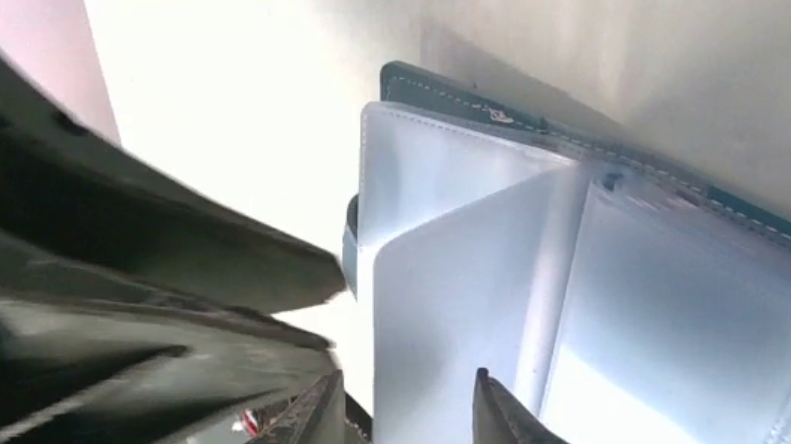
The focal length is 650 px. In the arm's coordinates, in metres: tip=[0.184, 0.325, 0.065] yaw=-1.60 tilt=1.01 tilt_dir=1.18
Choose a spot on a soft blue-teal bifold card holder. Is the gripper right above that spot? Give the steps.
Soft blue-teal bifold card holder: at (788, 386)
Going straight down, the gripper lands at: (421, 382)
Gap right in the image: about 0.057 m
Gap up in the image: about 0.015 m
Image right, in the arm's axes = (cos(yaw), sin(yaw)) = (cos(-1.60), sin(-1.60)) = (-0.029, -1.000)
Image up, in the arm's axes = (-sin(yaw), cos(yaw)) = (1.000, -0.029)
Move = gap right * image right + gap up * image up = 0.057 * (-0.029, -1.000) + 0.015 * (1.000, -0.029) = (0.013, -0.057) m
New position = tip + move = (0.184, 0.325) + (0.013, -0.057) = (0.197, 0.268) m
Length of the move = sqrt(0.013^2 + (-0.057)^2) = 0.058 m
Lined up (within 0.02 m)? 0.058 >= 0.02, so no
